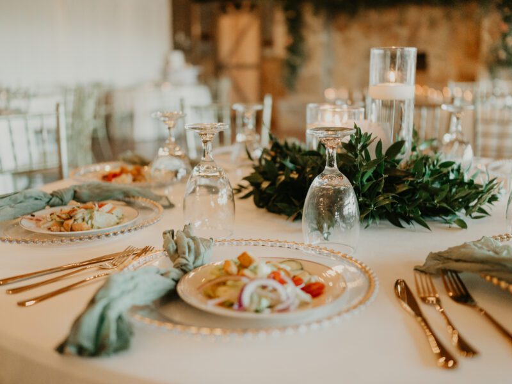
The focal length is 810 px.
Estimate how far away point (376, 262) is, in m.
1.207
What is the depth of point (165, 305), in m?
1.009
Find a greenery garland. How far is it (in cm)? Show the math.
Pixel: (372, 182)
Edges: (249, 175), (496, 194)
Apparent span = √((496 − 249)² + (194 − 175)²) = 248 px
True span ≈ 42.9 cm
Depth = focal length × true span ÷ apparent span = 810 × 42.9 ÷ 248 = 140.1 cm
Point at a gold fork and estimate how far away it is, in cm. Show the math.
Pixel: (80, 282)
Edges: (20, 305), (153, 249)
Apparent span = √((153 − 20)² + (305 − 249)²) = 144 px
True span ≈ 19.1 cm
Depth = focal length × true span ÷ apparent span = 810 × 19.1 ÷ 144 = 107.4 cm
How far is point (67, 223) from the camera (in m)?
1.325
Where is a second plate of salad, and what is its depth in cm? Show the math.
Pixel: (262, 287)
Edges: (176, 288), (345, 286)
Apparent span = √((345 − 176)² + (288 − 286)²) = 169 px
True span ≈ 21.1 cm
Depth = focal length × true span ÷ apparent span = 810 × 21.1 ÷ 169 = 101.1 cm
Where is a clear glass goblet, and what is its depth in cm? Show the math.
Pixel: (331, 200)
Edges: (329, 127), (333, 248)
Apparent span = √((333 − 329)² + (248 − 127)²) = 121 px
True span ≈ 18.3 cm
Depth = focal length × true span ÷ apparent span = 810 × 18.3 ÷ 121 = 122.5 cm
